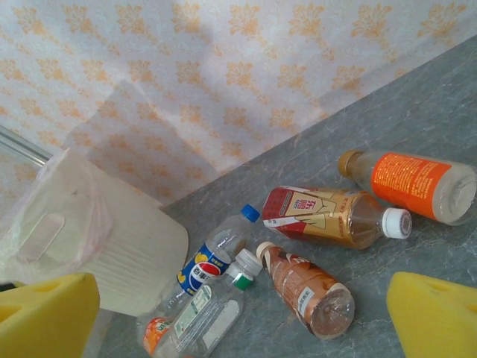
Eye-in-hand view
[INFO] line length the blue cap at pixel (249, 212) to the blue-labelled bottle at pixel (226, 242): 6.1 centimetres
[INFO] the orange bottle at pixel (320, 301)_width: 5.3 centimetres
